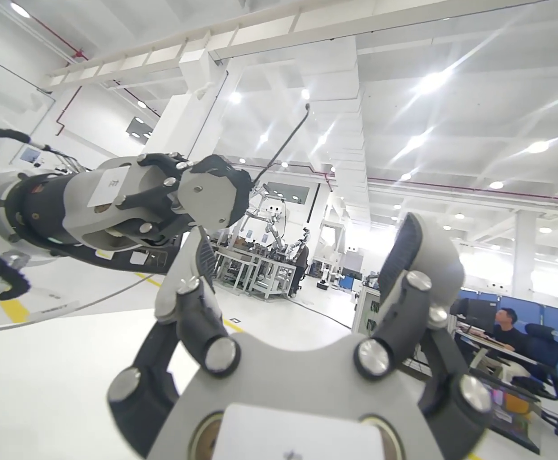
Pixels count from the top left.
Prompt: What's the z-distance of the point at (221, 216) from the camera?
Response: 0.17 m.

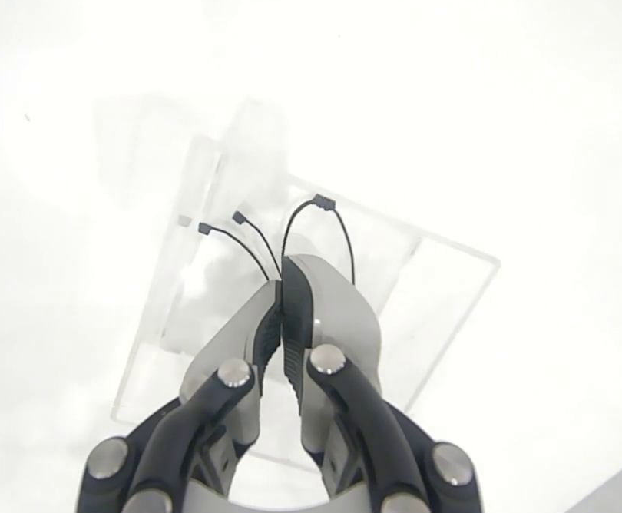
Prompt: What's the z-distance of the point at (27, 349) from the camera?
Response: 0.14 m.

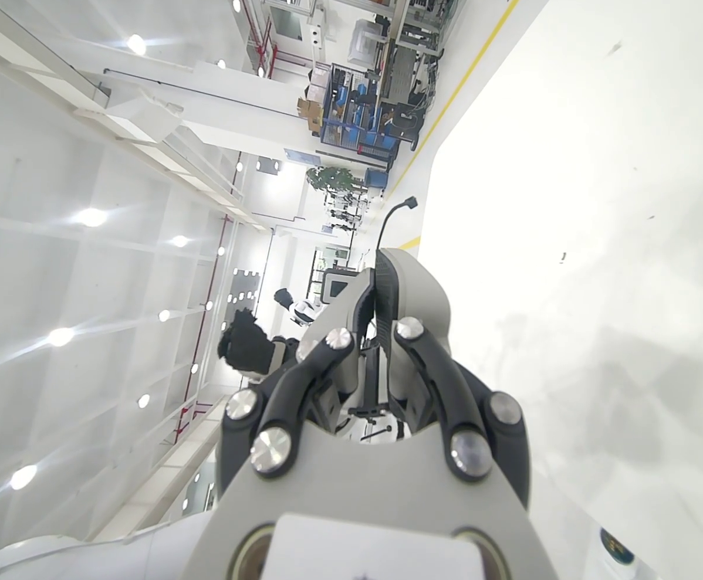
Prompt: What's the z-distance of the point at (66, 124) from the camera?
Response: 3.93 m.

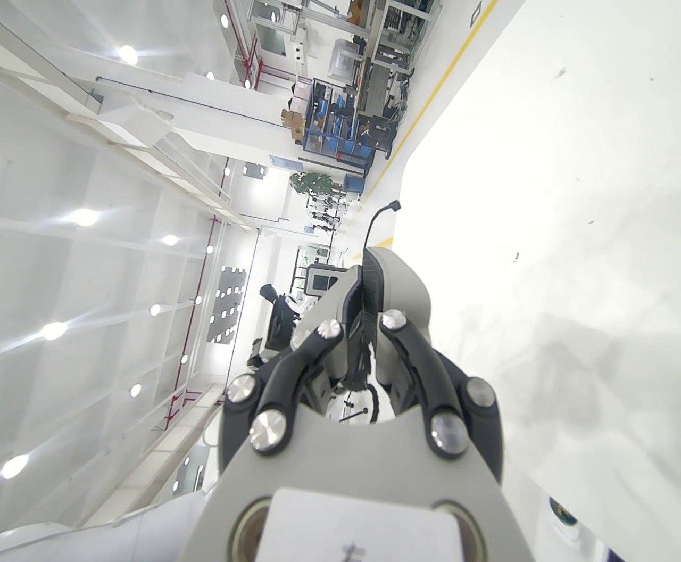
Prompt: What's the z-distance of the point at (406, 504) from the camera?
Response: 0.05 m.

